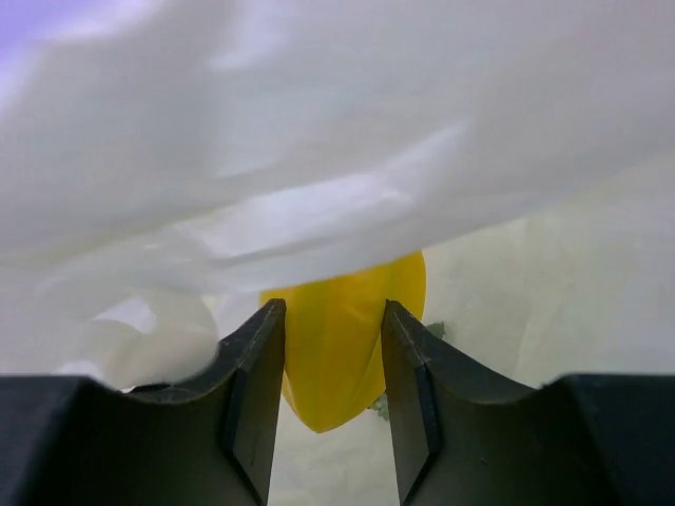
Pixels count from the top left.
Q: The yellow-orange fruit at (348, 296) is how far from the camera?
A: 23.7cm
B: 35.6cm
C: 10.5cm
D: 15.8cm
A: D
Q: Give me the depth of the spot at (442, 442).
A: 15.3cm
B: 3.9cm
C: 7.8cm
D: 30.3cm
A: C
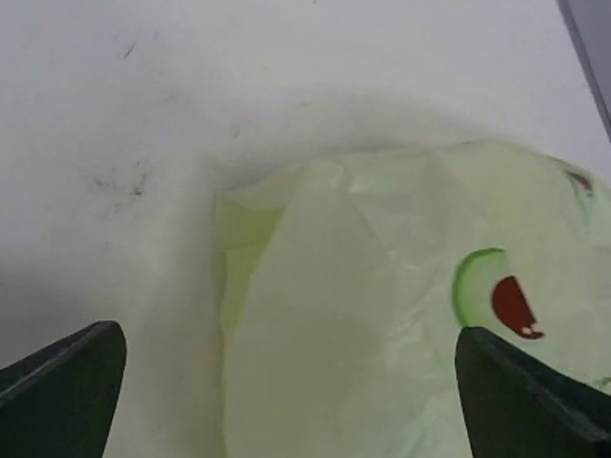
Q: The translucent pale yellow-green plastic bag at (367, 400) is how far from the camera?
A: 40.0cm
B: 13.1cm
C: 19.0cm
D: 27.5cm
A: C
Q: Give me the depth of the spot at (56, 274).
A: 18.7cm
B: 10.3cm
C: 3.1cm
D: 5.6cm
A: A
